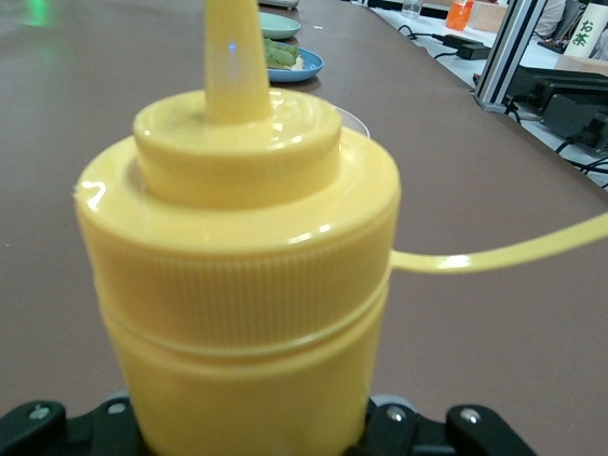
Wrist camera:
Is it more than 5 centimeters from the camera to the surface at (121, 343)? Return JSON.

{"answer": true}

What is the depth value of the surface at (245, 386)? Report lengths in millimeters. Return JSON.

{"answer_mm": 71}

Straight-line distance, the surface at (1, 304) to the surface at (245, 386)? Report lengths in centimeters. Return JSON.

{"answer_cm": 24.4}

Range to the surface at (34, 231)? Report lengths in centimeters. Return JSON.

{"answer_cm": 29.8}

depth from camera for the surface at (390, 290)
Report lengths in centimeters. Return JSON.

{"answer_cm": 31.0}

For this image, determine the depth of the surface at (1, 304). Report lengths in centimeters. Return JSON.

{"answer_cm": 24.4}

